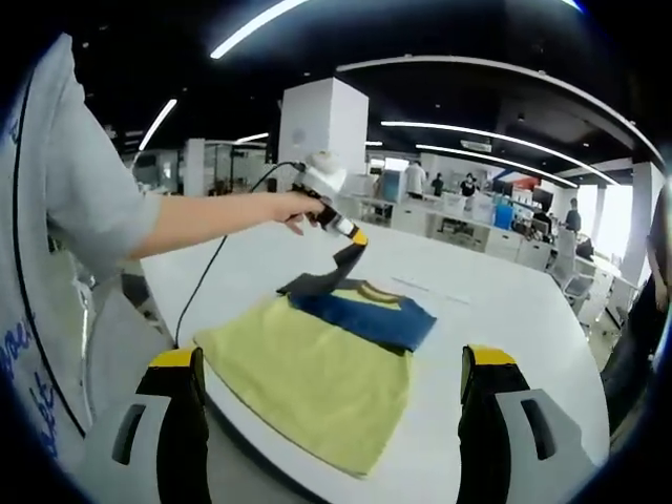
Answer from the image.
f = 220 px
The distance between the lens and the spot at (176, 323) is 0.37 m.
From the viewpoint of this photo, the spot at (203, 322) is 0.39 m away.
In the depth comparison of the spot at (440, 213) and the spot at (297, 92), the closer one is the spot at (440, 213).
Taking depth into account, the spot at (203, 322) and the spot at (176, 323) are 0.06 m apart.
